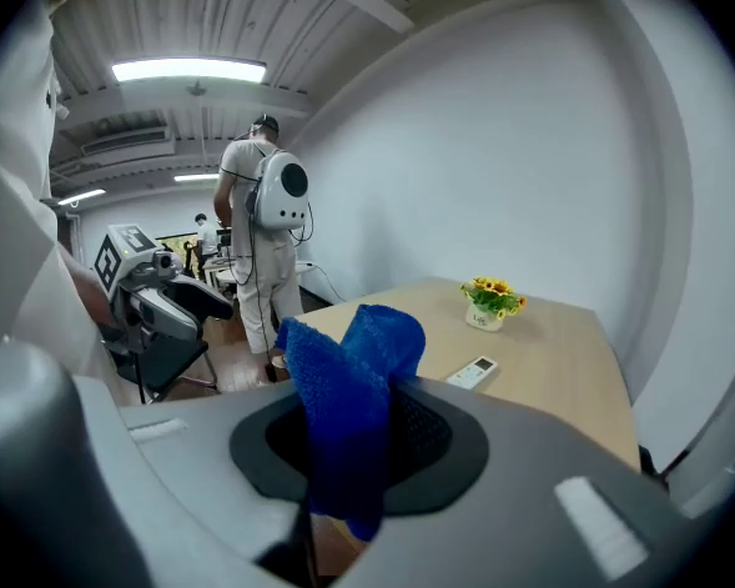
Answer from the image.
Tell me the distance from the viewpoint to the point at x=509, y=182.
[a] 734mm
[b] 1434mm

a

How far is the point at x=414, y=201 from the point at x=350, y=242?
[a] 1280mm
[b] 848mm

b

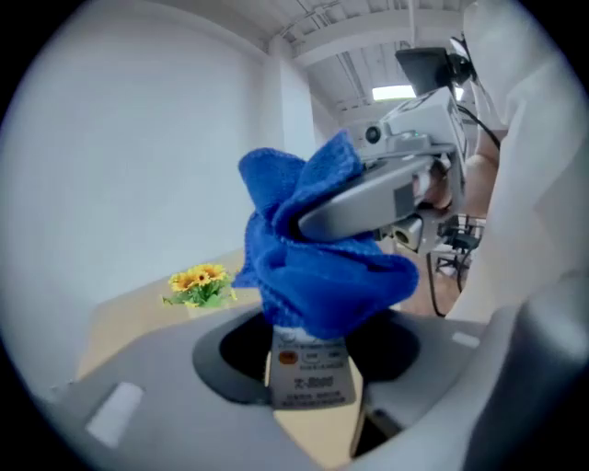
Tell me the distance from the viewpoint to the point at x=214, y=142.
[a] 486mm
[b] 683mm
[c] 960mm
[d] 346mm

b

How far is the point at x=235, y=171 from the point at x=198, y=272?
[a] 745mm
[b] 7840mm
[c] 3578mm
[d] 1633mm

a

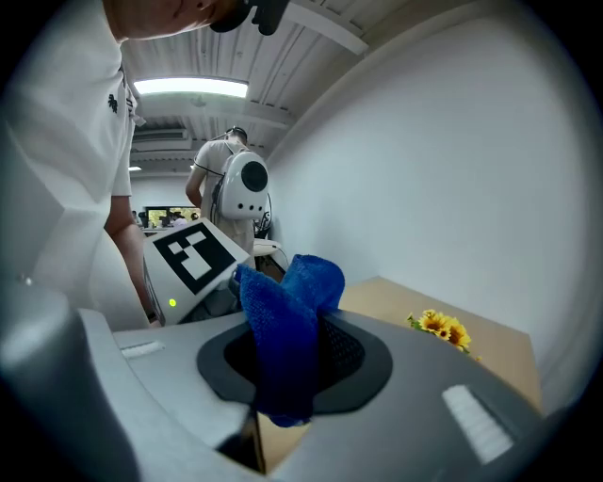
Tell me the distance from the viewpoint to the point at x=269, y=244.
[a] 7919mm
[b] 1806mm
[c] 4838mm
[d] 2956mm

b

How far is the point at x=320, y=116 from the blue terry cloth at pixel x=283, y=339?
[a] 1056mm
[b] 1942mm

b

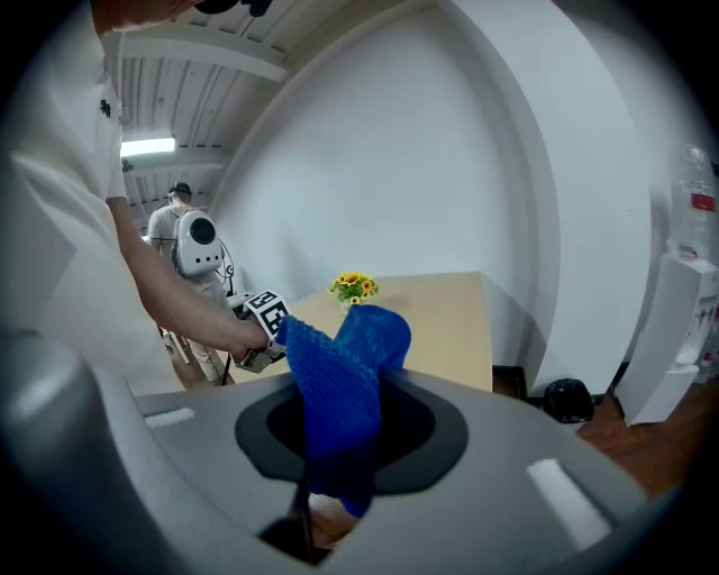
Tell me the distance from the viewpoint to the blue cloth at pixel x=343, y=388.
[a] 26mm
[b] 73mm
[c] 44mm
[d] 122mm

b

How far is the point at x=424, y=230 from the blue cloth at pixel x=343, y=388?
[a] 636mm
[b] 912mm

b

